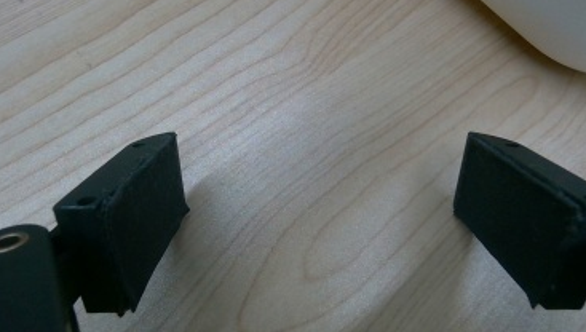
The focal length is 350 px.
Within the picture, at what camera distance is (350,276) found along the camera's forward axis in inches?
3.82

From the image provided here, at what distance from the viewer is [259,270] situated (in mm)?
98

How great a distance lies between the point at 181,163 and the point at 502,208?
0.090 m

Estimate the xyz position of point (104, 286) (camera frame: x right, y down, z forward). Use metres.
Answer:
(-0.036, 0.023, 0.067)

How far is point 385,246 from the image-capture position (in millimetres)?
100

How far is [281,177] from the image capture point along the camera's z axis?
108 millimetres

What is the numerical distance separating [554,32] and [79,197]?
146 millimetres

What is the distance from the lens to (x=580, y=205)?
6.1 centimetres

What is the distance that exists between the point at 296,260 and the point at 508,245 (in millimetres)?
53

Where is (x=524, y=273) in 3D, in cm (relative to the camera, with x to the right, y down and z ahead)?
(5.0, 2.3, 7.4)

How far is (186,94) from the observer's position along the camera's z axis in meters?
0.119

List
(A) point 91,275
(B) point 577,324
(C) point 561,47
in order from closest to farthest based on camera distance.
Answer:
(A) point 91,275 < (B) point 577,324 < (C) point 561,47

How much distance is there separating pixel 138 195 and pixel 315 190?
0.170 feet

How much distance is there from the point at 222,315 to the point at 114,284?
35mm

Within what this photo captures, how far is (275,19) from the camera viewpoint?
0.133m

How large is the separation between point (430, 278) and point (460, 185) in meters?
0.028

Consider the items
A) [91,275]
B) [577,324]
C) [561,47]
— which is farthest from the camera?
[561,47]

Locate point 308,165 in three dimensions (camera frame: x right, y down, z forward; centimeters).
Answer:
(0.5, 0.0, 11.0)

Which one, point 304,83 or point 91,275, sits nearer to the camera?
point 91,275

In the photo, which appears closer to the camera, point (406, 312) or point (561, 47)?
point (406, 312)

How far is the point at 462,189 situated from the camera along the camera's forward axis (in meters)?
0.096

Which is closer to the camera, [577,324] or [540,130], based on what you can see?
[577,324]

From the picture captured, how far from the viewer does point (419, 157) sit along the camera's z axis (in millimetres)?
112
